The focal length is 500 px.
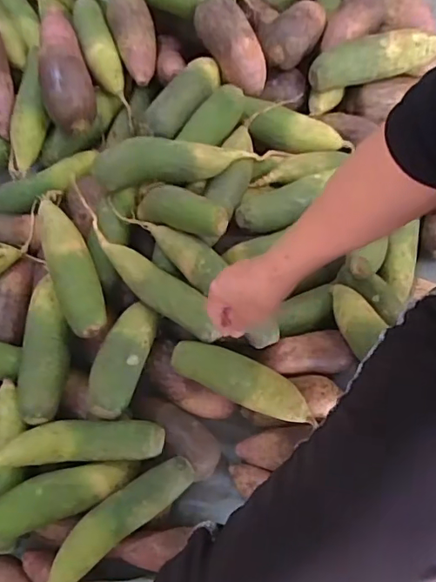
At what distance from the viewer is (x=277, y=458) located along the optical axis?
2.090ft

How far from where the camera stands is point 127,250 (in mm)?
686

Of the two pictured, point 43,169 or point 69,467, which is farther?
point 43,169

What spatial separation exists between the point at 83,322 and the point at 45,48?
16.78 inches

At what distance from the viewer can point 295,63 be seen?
83.2 cm

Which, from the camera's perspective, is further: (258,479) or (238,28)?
(238,28)

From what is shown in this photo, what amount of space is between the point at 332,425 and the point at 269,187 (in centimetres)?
49.8

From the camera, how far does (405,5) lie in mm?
938

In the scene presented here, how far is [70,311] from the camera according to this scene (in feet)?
2.130

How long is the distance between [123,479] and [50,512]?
0.095 meters

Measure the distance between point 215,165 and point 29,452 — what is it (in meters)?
0.447

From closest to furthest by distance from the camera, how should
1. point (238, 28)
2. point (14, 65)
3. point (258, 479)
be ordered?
point (258, 479), point (238, 28), point (14, 65)

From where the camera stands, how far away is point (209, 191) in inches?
28.64

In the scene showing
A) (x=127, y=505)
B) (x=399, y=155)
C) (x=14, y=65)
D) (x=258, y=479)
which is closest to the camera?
(x=399, y=155)

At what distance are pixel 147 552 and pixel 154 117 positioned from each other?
59.9cm

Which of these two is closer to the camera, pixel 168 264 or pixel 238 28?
pixel 168 264

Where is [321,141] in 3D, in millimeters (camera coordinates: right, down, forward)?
(157, -215, 813)

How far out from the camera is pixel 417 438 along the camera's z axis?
330 mm

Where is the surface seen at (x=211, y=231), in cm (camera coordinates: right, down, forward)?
(-0.8, -6.6, 64.8)

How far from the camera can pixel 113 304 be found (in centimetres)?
73.4

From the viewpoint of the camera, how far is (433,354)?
378mm

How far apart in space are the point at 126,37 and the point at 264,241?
15.62 inches

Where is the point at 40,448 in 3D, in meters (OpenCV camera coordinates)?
(-0.214, 0.193, 0.571)
